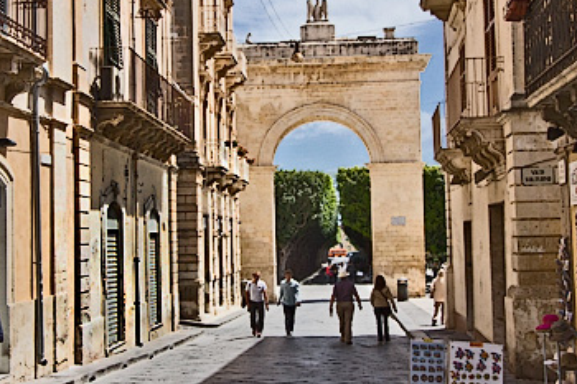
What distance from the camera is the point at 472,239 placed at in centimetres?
1918

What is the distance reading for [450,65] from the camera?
867 inches

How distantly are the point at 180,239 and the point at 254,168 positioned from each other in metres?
11.6

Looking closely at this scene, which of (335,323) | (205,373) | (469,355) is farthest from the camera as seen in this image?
(335,323)

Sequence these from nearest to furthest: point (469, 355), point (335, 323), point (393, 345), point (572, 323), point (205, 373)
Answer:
point (469, 355), point (572, 323), point (205, 373), point (393, 345), point (335, 323)

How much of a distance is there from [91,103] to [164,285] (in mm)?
6842

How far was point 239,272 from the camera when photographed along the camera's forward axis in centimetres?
3700

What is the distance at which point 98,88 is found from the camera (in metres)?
16.6

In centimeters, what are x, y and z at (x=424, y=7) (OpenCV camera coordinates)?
(277, -377, 2072)

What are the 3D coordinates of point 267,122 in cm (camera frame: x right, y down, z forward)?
(-79, -264, 3843)

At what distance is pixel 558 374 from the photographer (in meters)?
10.9

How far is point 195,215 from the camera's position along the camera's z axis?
26965mm

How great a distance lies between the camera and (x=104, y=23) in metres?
17.3

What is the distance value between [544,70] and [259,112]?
94.3 feet

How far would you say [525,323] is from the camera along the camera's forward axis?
1317cm

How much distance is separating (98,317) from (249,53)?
2370cm

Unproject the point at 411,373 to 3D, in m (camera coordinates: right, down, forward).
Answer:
(1.18, 1.74, 9.75)

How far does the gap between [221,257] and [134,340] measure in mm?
13425

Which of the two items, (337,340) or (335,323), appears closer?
(337,340)

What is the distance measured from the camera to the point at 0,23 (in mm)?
11300

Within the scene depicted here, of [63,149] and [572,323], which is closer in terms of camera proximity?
[572,323]

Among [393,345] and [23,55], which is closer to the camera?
[23,55]

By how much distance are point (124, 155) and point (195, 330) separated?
6.10m
